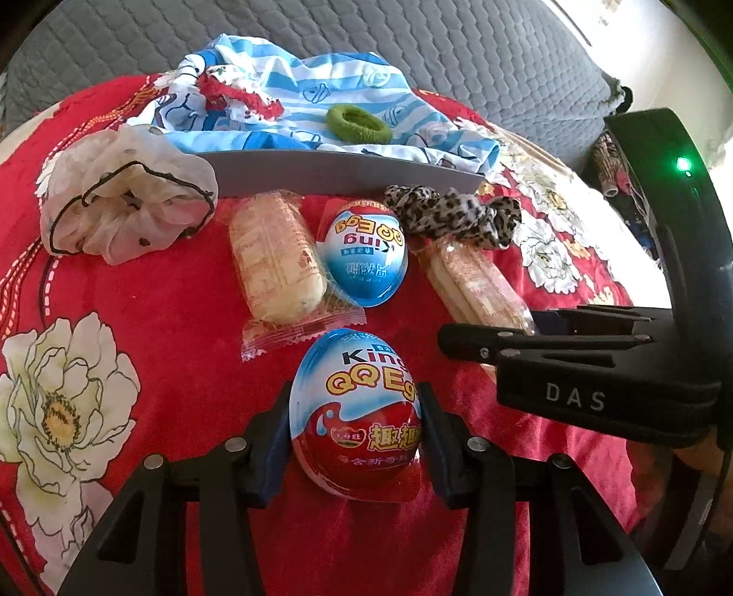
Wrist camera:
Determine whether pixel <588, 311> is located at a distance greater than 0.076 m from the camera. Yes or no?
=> yes
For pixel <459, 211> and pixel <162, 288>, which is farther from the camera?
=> pixel <459, 211>
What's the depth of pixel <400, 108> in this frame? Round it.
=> approximately 0.29 m
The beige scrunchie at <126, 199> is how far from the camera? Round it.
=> approximately 0.11 m
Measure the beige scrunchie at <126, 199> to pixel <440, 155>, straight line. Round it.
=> approximately 0.22 m
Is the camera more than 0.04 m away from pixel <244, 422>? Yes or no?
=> yes
